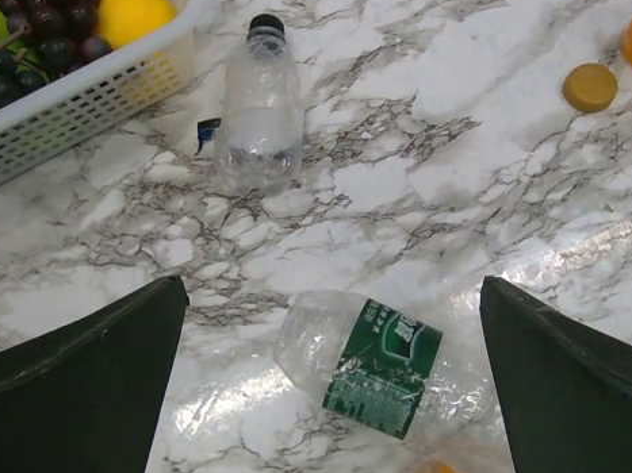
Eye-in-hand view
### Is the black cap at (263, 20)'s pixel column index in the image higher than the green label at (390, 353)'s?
no

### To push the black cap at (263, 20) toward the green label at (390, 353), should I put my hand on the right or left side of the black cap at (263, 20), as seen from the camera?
left

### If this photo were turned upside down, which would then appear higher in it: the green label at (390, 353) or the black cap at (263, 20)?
the green label

